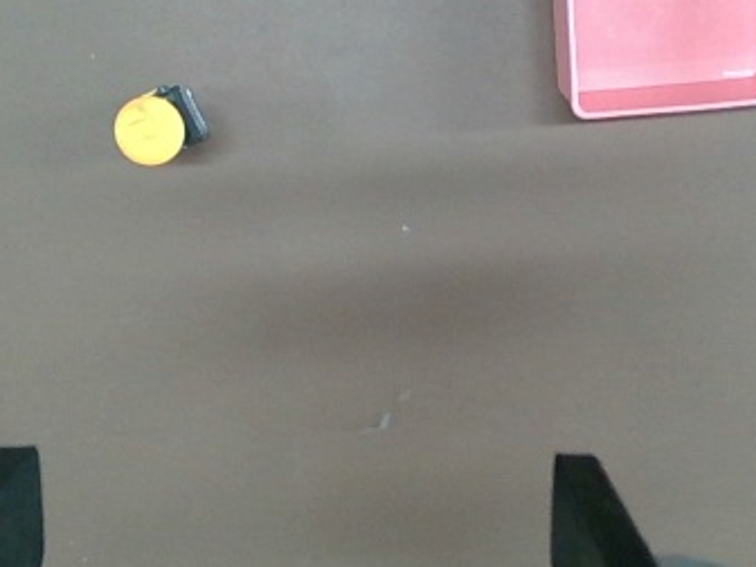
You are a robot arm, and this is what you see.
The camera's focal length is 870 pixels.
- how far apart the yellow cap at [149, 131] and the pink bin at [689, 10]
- 34.3 centimetres.
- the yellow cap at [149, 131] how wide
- 3.9 centimetres.
